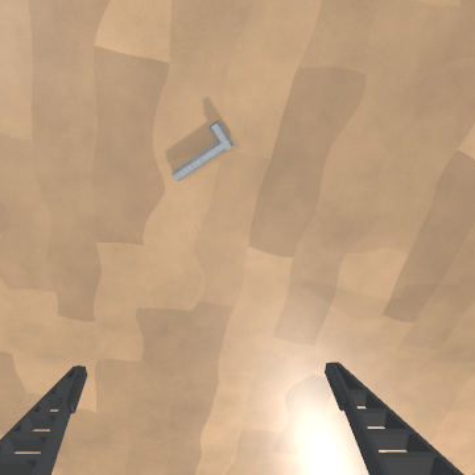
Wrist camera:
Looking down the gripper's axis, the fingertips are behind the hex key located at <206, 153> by 4.5 inches.
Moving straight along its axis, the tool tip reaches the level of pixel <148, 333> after 4.7 inches.
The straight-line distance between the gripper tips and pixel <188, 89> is 5.9 inches.
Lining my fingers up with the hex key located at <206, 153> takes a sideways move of 0.1 inches right.
